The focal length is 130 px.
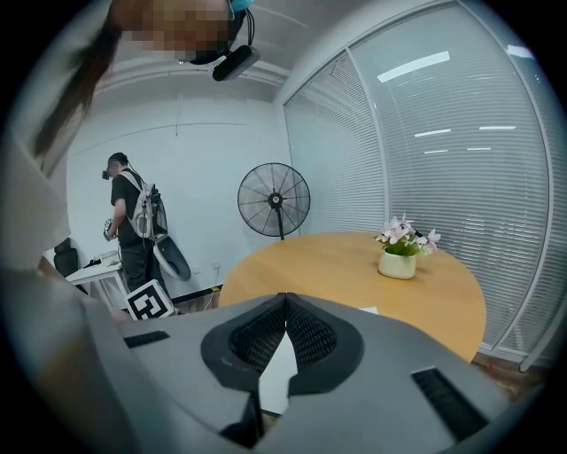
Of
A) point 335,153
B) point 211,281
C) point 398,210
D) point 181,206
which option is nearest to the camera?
point 398,210

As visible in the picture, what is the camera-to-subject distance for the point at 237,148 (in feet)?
4.781

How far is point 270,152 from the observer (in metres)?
1.652

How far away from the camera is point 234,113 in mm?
1381

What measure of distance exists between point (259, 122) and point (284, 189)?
1095 millimetres

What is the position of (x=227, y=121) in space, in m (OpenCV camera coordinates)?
(-0.765, -1.333, 1.355)

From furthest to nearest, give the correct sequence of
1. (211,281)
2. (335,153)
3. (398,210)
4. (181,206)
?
(211,281) > (181,206) > (335,153) > (398,210)

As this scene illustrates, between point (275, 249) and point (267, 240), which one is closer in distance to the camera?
point (275, 249)

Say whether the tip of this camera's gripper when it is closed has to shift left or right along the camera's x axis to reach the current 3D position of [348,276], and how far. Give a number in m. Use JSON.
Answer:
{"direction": "right", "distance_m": 0.212}

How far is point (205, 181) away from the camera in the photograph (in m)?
1.331

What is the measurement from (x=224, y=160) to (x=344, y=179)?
1.332 m

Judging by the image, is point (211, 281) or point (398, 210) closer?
point (398, 210)

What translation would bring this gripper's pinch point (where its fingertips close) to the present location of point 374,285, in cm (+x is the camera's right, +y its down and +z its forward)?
(26.3, 12.4, 22.7)

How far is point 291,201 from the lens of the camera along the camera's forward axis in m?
1.404

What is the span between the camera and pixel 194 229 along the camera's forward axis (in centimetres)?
131.0

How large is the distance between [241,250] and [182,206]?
847 millimetres

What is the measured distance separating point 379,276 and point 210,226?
5.128 ft

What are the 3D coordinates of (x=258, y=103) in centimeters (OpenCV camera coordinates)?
(-42.1, -177.1, 150.3)

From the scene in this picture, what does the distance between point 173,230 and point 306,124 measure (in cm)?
186.3

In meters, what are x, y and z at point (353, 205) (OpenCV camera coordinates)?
(0.541, -0.169, 1.029)

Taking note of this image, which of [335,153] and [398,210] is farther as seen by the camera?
[335,153]

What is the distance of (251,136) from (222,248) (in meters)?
1.465

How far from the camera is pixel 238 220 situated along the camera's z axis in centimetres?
153.4

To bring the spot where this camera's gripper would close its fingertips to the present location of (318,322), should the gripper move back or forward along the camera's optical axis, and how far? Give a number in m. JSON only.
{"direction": "back", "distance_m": 0.035}

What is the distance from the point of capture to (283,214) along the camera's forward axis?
4.809 feet

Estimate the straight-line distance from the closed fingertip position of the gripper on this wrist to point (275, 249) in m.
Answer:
0.654

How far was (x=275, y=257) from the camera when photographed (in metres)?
0.637
